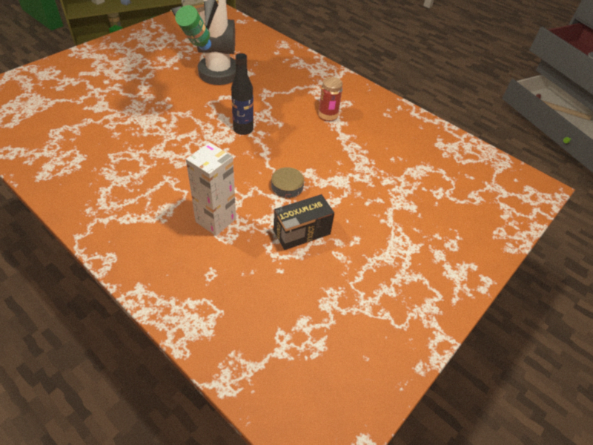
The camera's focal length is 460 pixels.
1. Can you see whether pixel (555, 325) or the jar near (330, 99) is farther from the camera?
Pixel (555, 325)
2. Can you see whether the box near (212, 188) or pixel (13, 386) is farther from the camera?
Pixel (13, 386)
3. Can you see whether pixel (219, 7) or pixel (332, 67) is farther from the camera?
Pixel (332, 67)
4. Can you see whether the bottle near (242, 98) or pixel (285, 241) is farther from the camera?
The bottle near (242, 98)
